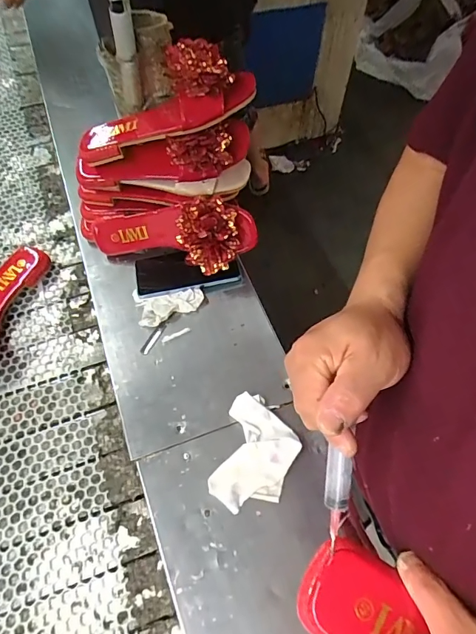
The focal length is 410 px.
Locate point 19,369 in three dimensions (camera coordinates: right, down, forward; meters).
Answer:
(-0.322, 0.078, 0.603)

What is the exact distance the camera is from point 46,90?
83.6cm

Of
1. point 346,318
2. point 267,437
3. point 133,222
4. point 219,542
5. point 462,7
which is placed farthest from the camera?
point 462,7

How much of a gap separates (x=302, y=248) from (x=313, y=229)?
11.3cm

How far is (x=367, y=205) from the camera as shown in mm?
1926

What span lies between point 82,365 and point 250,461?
288 millimetres

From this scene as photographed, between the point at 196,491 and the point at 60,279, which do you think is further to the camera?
the point at 60,279

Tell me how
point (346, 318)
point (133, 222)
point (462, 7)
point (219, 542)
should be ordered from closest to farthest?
1. point (346, 318)
2. point (219, 542)
3. point (133, 222)
4. point (462, 7)

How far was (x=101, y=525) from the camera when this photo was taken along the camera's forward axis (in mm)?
503

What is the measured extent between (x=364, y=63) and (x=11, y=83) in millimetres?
1828

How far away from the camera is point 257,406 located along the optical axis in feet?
1.749

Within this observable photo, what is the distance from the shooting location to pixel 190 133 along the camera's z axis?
53.6 cm

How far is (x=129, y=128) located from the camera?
0.565m

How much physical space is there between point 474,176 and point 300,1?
4.812ft

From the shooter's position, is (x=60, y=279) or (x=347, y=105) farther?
(x=347, y=105)

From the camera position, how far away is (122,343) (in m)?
0.595

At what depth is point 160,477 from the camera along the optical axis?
19.80 inches

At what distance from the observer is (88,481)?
0.526m

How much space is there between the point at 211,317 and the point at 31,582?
15.51 inches

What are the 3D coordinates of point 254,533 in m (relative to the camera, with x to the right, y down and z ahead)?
(0.019, 0.253, 0.477)

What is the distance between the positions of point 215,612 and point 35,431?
0.323 m

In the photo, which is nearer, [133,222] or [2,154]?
[133,222]

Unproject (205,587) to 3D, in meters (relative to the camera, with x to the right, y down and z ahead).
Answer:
(-0.036, 0.297, 0.448)
